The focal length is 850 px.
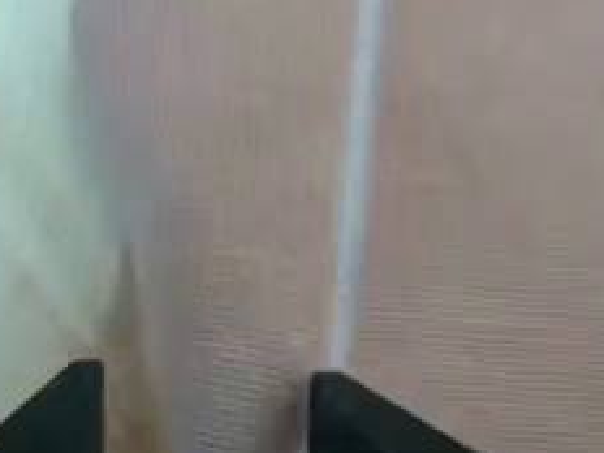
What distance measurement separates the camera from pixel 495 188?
147 mm

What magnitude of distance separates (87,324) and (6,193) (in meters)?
0.03

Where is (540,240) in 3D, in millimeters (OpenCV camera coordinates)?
(37, 3, 147)

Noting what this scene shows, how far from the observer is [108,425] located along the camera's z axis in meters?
0.13

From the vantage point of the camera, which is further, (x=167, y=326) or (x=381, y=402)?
(x=167, y=326)

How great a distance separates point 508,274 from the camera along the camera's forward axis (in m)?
0.14

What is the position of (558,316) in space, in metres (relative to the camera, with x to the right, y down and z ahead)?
(0.040, 0.015, 0.145)

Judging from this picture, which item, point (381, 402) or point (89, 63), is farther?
point (89, 63)

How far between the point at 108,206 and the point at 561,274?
0.07m

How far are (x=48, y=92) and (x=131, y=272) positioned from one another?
3.4 centimetres

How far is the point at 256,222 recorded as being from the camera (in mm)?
129

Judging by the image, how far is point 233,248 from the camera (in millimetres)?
127

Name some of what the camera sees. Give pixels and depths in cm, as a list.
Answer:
- towel (548, 175): 14.9 cm

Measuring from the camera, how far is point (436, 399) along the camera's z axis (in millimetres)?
140

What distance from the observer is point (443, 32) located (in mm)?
149

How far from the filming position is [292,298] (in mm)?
128

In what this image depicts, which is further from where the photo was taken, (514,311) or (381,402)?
(514,311)

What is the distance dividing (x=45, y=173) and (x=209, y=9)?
0.04m
